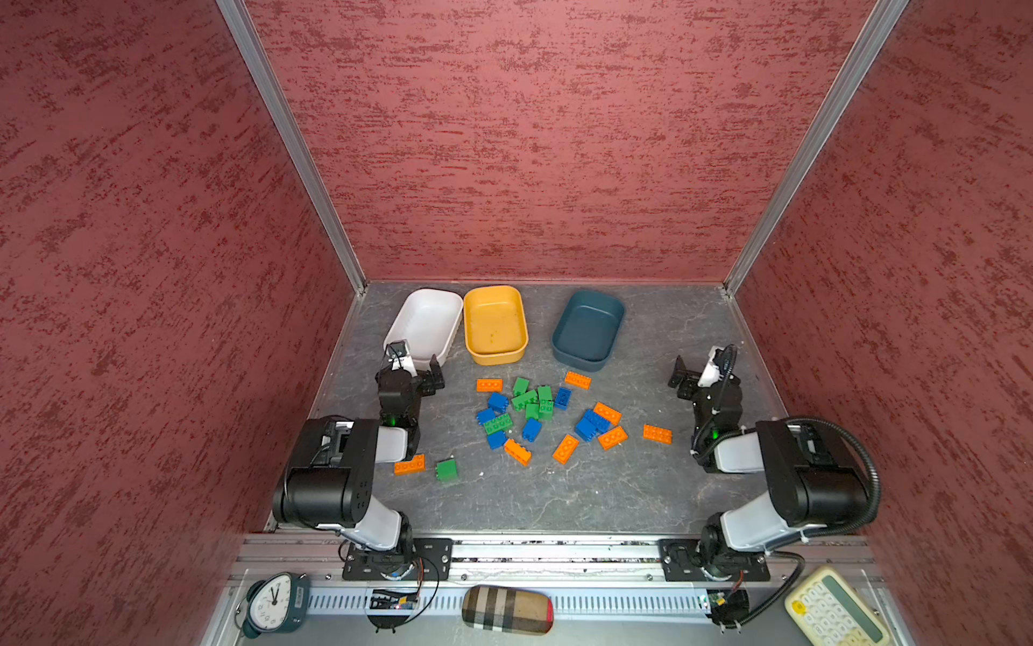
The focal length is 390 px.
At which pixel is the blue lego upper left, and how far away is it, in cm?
(497, 401), 95.9 cm
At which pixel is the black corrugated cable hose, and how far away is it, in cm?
(876, 484), 42.6 cm
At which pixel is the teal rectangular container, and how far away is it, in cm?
(584, 333), 113.5 cm
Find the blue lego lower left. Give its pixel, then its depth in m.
(495, 441), 0.909 m
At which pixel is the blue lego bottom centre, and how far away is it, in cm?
(531, 429), 93.1 cm
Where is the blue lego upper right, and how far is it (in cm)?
(564, 395), 97.2 cm
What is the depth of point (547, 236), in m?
1.126
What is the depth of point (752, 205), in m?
1.058
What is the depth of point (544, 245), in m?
1.158
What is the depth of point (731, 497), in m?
0.842
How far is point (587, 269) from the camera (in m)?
1.231
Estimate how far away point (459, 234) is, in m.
1.126
